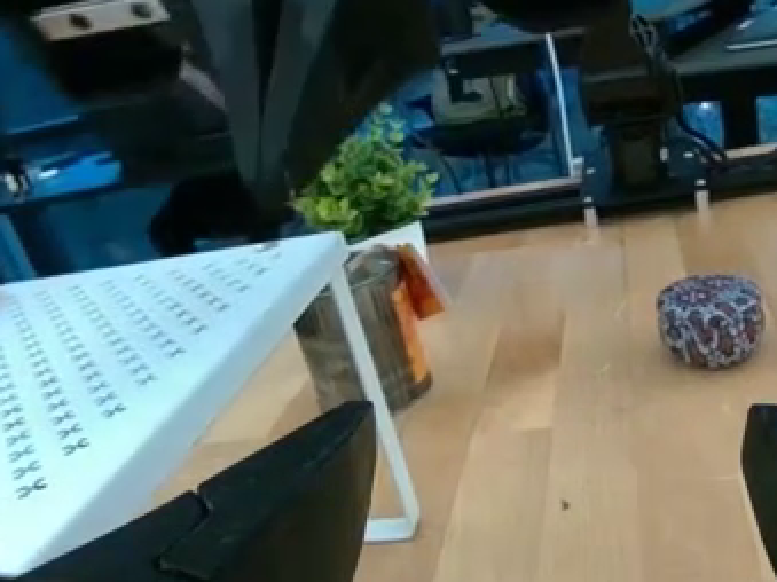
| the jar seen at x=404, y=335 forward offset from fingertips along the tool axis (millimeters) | 347 |
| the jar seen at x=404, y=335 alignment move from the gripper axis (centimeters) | left 7 and down 13 |
